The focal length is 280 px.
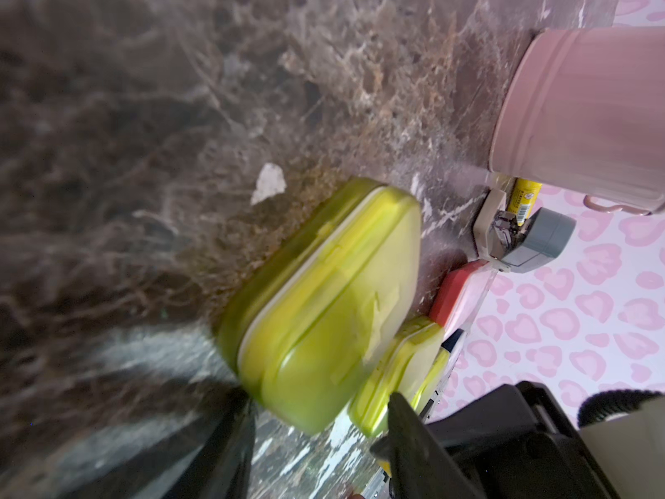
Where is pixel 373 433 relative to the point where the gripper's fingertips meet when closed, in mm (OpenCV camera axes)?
(31, 62, 88)

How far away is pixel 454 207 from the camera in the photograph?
19.5 cm

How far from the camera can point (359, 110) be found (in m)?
0.08

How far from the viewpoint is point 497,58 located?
149 millimetres

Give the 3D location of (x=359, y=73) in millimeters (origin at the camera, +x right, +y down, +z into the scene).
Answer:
(7, -45, 76)

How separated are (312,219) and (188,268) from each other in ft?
0.12

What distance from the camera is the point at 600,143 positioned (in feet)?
0.54

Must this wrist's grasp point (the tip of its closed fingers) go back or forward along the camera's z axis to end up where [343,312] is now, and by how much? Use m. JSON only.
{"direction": "back", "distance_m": 0.021}

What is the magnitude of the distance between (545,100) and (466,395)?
2.837 feet

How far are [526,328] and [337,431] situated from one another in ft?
2.41

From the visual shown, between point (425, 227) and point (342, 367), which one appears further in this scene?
point (425, 227)

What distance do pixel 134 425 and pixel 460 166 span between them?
185 millimetres

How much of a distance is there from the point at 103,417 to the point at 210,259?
3.8 centimetres

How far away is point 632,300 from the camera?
2.031 feet

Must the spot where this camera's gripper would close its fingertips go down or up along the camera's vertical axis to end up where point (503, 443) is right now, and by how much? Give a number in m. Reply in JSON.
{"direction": "down", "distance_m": 0.045}

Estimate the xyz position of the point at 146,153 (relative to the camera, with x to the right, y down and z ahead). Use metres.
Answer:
(-0.031, -0.015, 0.045)

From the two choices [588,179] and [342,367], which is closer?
[342,367]

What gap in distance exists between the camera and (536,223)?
236mm

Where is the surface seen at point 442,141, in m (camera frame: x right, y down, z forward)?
(0.052, -0.048, 0.136)

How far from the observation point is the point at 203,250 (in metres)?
0.06

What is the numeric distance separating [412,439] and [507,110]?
0.643 feet

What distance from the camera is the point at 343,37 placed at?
2.65 inches

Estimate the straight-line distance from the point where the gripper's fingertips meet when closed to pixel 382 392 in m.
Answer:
0.10

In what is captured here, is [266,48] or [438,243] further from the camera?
[438,243]

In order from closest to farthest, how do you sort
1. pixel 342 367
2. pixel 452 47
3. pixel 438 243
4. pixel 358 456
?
pixel 342 367
pixel 452 47
pixel 438 243
pixel 358 456

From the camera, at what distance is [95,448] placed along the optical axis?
5.9cm

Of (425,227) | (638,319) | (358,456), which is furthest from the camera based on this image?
(638,319)
